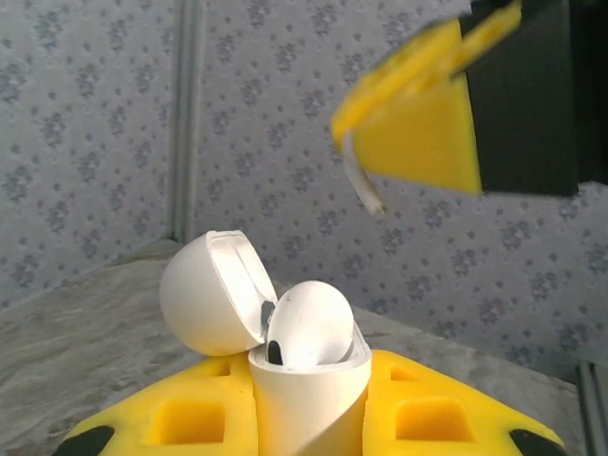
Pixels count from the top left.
If you measured from the camera, how much farther would point [108, 59] be than the open white charging case at [309, 430]?
Answer: 603 millimeters
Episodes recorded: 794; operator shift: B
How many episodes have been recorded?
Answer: 794 episodes have been recorded.
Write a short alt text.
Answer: Yellow gripper holding an open white case
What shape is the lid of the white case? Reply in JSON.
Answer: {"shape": "rounded dome"}
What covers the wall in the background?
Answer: It is covered with floral-patterned wallpaper.
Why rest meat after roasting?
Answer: Resting lets the juices settle back into the meat so it stays moist when cut.
Using depth, how far is point [560, 5] from the open white charging case at [309, 430]?
Answer: 106 millimeters
how far apart point [337, 206] and point [490, 196]
Answer: 239 millimeters
